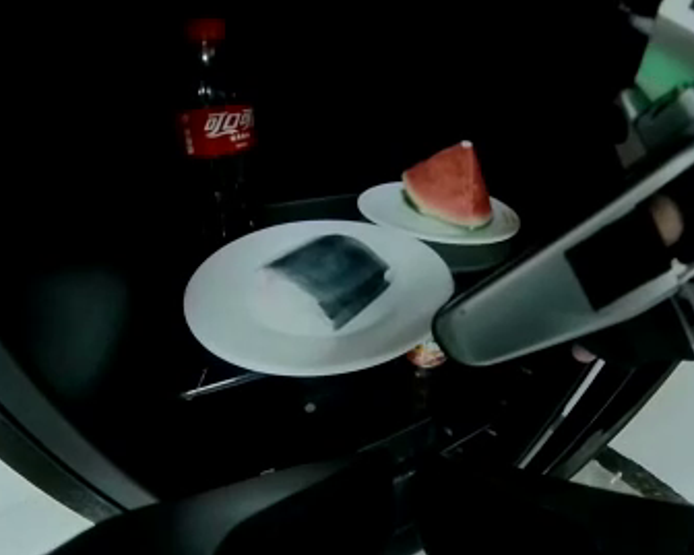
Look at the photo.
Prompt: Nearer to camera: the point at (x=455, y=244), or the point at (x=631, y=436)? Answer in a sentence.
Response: Between the point at (x=455, y=244) and the point at (x=631, y=436), the lens is nearest to the point at (x=455, y=244).

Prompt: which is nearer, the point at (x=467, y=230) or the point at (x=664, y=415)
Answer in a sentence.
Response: The point at (x=467, y=230) and the point at (x=664, y=415) differ in depth, and the closer of them is the point at (x=467, y=230).

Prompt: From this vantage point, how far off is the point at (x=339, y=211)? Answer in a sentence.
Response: The z-distance from the camera to the point at (x=339, y=211) is 12.4 inches.

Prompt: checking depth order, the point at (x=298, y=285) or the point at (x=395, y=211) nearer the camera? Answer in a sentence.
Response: Of the two, the point at (x=298, y=285) and the point at (x=395, y=211), the one nearest the camera is the point at (x=298, y=285).

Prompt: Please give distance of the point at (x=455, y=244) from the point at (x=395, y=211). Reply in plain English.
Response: Straight-line distance, the point at (x=455, y=244) to the point at (x=395, y=211): 2.9 inches.

